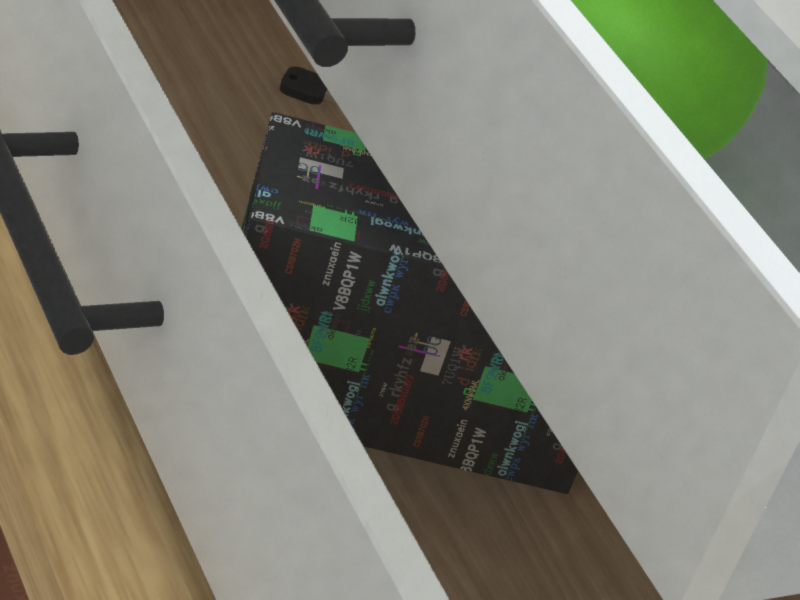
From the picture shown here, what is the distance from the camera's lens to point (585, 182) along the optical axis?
52.0 centimetres

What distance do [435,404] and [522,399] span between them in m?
0.028

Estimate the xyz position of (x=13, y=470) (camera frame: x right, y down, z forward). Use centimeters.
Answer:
(-12.3, 5.4, 64.5)

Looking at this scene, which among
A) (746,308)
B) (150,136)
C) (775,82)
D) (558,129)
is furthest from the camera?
(775,82)

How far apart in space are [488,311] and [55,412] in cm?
17.4

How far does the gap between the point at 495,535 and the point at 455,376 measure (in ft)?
0.175

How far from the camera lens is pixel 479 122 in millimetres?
566

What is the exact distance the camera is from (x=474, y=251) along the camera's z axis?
0.572 m

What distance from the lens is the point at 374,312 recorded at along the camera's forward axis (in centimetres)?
64.1

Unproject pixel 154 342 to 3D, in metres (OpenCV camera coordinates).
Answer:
(-0.077, 0.013, 0.637)

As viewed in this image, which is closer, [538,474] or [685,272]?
[685,272]

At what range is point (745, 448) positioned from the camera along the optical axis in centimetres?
46.8

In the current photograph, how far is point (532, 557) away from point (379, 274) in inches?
4.16

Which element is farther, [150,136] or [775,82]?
[775,82]

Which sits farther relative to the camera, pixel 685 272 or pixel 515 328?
pixel 515 328

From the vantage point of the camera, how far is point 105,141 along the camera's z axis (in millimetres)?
665

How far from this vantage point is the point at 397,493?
662mm

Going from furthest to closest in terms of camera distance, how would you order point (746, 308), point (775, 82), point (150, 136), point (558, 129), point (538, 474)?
point (775, 82) → point (538, 474) → point (150, 136) → point (558, 129) → point (746, 308)

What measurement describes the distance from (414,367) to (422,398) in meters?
0.013

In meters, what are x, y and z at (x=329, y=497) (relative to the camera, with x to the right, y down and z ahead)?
(-0.018, 0.052, 0.532)

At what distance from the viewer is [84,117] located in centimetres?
68.1

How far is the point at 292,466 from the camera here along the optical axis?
0.551 m
